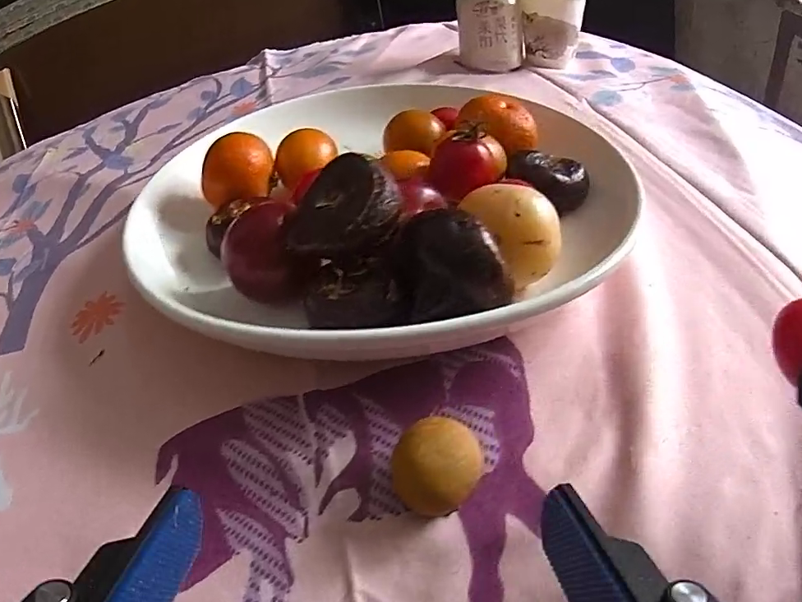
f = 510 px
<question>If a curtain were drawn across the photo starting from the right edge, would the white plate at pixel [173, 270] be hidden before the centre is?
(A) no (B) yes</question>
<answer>(A) no</answer>
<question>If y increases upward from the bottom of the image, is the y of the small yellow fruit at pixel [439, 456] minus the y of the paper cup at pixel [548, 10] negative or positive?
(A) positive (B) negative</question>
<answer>(B) negative</answer>
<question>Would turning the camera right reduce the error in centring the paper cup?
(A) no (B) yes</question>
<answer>(B) yes</answer>
